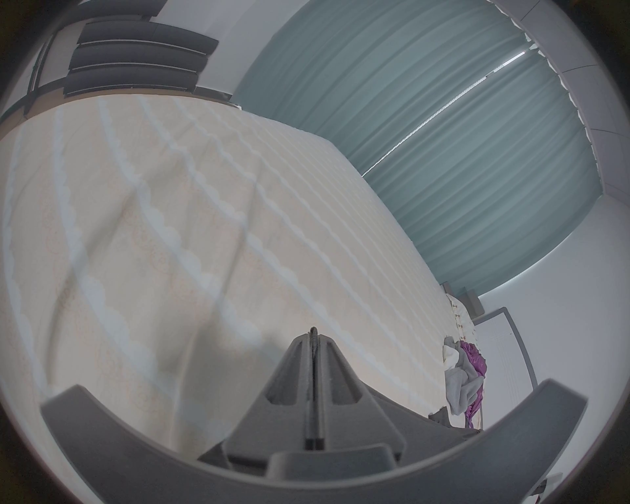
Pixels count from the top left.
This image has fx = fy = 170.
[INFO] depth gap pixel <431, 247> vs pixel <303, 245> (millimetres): 1105
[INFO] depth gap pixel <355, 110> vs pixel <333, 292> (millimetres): 864
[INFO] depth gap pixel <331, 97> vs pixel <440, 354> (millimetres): 673
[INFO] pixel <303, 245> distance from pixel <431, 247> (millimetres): 1543
